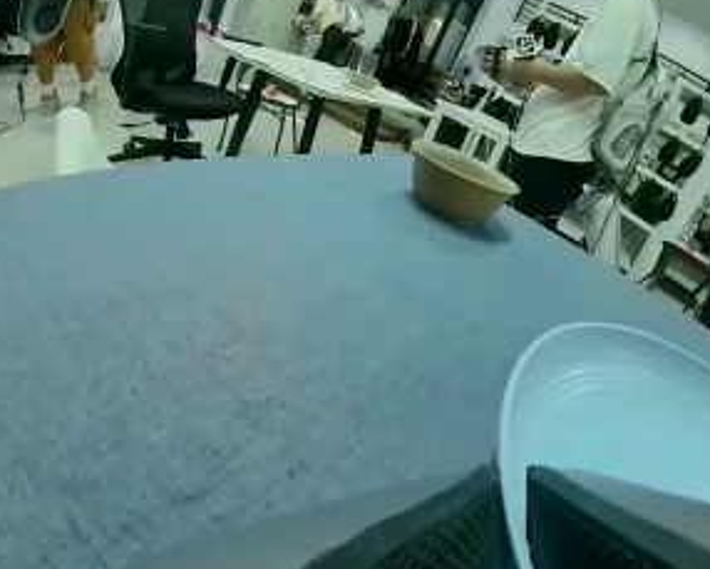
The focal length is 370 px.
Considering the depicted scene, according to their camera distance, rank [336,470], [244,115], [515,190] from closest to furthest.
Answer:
[336,470] → [515,190] → [244,115]

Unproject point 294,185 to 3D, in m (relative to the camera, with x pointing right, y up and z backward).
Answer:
(-0.050, 0.077, -0.305)

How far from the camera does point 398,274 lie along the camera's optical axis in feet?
0.787

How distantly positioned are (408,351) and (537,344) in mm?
63

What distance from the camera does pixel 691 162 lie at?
6.655ft

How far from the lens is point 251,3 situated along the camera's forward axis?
3506 millimetres

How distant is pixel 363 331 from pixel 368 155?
0.997ft

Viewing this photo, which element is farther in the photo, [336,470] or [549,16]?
[549,16]

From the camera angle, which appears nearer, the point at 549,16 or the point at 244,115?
the point at 244,115

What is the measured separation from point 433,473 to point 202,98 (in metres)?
1.905

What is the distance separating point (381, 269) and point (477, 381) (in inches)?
3.76

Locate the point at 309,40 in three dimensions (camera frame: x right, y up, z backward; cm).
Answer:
(-66.9, 267.3, -396.3)

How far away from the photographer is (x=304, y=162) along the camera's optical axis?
352 mm

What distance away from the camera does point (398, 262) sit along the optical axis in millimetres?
253

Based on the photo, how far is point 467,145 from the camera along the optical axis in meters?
2.694

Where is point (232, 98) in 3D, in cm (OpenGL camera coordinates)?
(-61.0, 84.2, -173.3)

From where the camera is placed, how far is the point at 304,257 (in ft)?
0.741

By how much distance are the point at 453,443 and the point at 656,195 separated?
324.7cm

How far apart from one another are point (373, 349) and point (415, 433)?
4.8 cm

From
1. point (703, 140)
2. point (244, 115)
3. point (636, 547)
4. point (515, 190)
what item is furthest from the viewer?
point (703, 140)

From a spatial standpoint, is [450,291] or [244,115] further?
[244,115]

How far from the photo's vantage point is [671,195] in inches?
86.18

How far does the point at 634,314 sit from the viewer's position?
0.982ft
